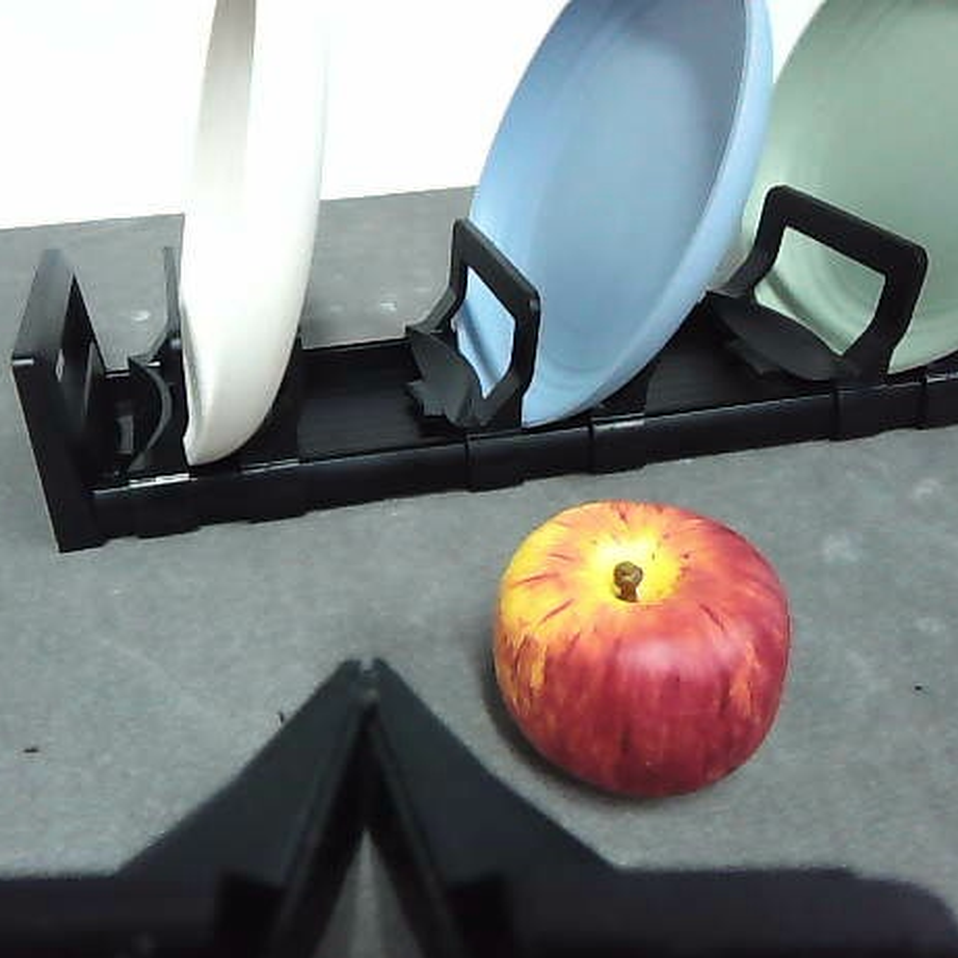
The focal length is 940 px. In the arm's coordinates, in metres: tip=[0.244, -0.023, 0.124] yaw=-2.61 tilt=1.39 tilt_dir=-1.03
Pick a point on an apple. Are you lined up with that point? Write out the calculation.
Apple: pixel (639, 645)
Spot straight below the gripper: below the picture
Offset right in the picture ≈ 0.061 m
Offset up in the picture ≈ 0.080 m
Picture right, in the arm's axes = (cos(yaw), sin(yaw)) = (cos(-2.61), sin(-2.61)) = (-0.862, -0.507)
Picture up, in the arm's axes = (-sin(yaw), cos(yaw)) = (0.507, -0.862)
Move = offset right × picture right + offset up × picture up = 0.061 × (-0.862, -0.507) + 0.080 × (0.507, -0.862) = (-0.012, -0.100) m
Goal = tip + move = (0.244, -0.023) + (-0.012, -0.100) = (0.232, -0.123) m
Distance to move = √((-0.012)² + (-0.100)²) = 0.101 m
Lined up (within 0.02 m)? 0.101 ≥ 0.02, so no
